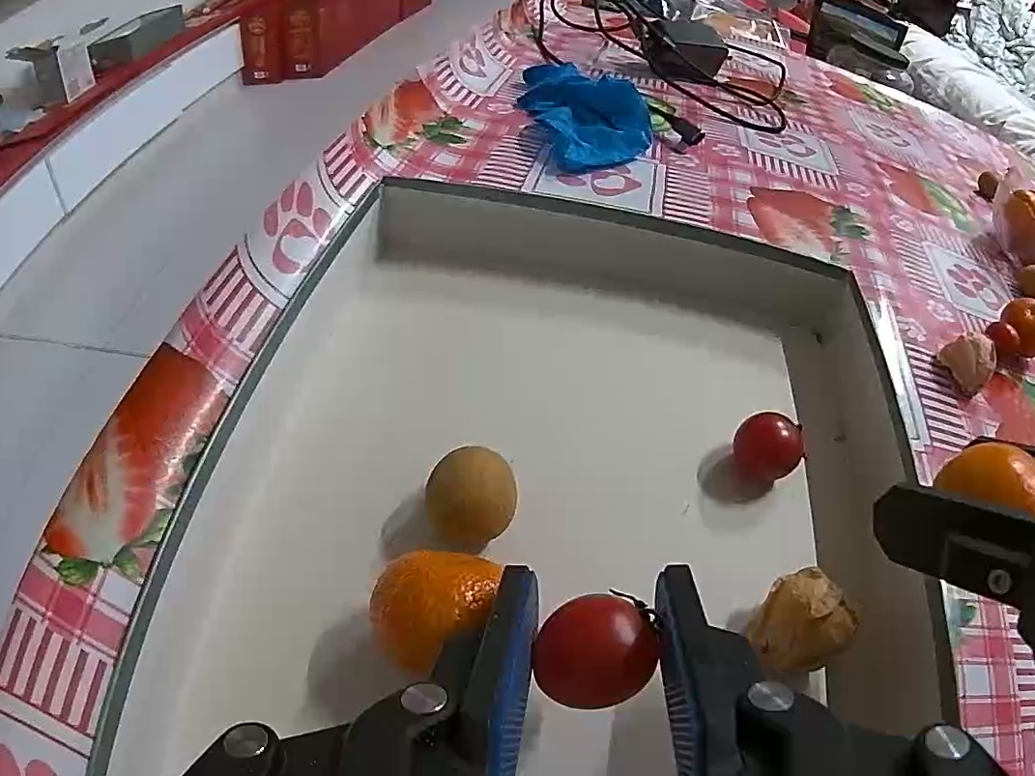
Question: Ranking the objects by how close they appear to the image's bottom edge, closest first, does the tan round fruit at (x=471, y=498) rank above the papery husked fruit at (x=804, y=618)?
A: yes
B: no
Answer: B

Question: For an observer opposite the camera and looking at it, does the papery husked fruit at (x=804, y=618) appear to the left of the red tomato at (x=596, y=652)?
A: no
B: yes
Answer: B

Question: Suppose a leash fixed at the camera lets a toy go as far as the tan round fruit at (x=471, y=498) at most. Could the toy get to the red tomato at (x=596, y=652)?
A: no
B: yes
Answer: B

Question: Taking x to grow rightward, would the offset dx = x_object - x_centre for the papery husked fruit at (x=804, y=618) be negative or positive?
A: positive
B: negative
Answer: A

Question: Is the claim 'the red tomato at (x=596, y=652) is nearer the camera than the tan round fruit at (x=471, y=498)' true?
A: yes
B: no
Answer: A

